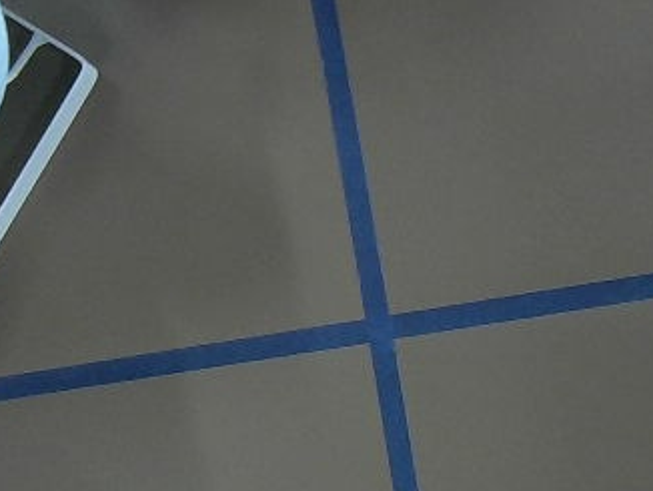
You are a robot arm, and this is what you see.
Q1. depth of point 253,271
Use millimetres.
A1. roughly 385 mm

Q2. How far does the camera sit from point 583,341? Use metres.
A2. roughly 0.369 m

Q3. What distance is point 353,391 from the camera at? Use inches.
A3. roughly 14.9 in

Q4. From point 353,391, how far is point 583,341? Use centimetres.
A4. roughly 9.4 cm

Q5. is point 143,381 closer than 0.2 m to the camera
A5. no

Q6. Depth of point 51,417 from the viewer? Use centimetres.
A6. roughly 39.0 cm

